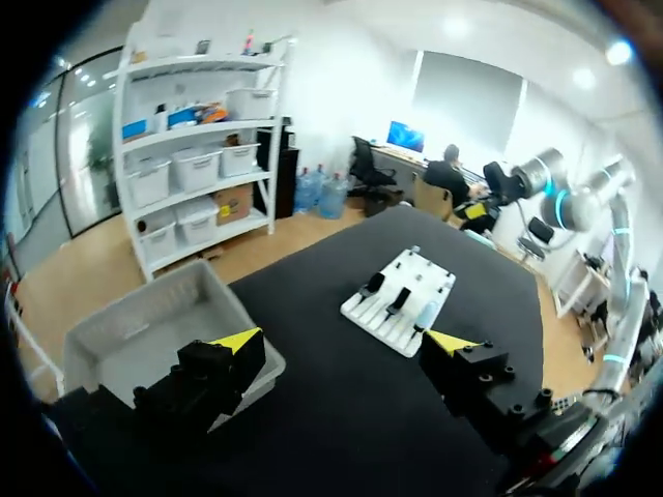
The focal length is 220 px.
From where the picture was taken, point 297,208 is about 89.9 inches away.
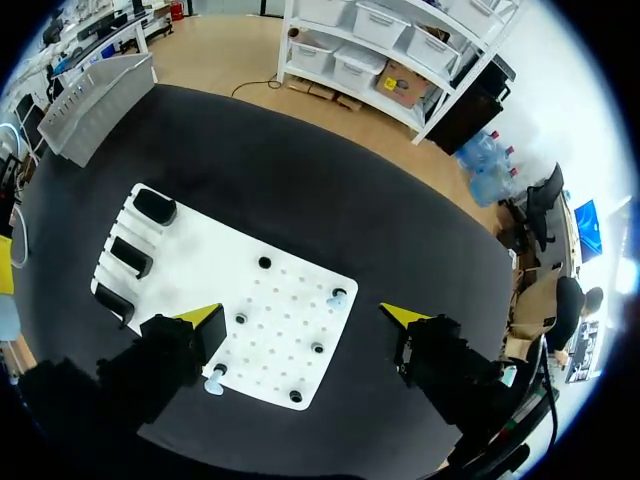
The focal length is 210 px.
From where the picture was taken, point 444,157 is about 55.3 inches away.
